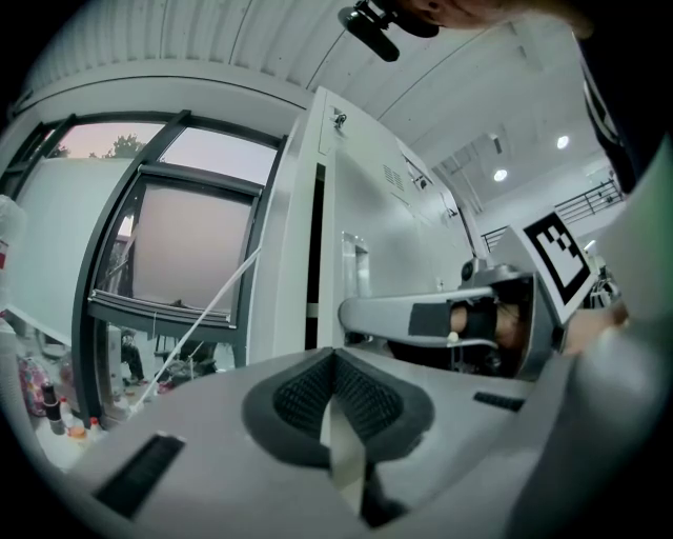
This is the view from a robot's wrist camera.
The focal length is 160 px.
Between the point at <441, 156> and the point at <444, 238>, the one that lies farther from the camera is the point at <441, 156>.
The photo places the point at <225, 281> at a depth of 77 centimeters.
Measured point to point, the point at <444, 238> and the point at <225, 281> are 101 centimeters apart.
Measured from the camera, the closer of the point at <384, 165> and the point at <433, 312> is the point at <433, 312>.
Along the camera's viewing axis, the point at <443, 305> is 7 centimeters out.
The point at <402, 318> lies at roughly 9 centimeters from the camera.
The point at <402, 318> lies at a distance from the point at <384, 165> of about 40 centimeters.
